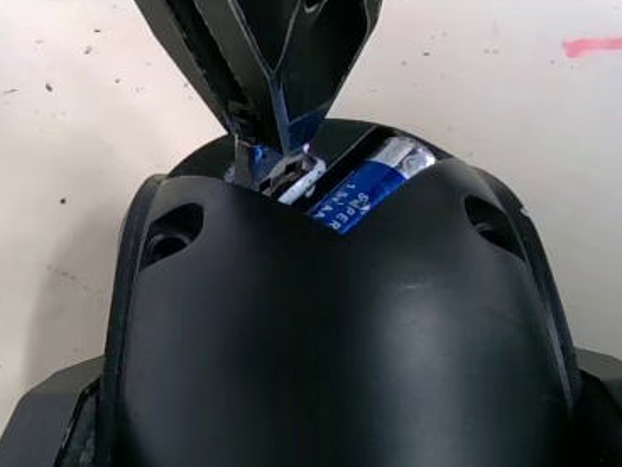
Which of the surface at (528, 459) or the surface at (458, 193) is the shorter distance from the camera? The surface at (528, 459).
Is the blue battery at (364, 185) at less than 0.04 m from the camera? No.
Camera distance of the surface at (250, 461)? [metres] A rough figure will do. About 0.07 m.
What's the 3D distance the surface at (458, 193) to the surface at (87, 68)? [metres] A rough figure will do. About 0.08 m.
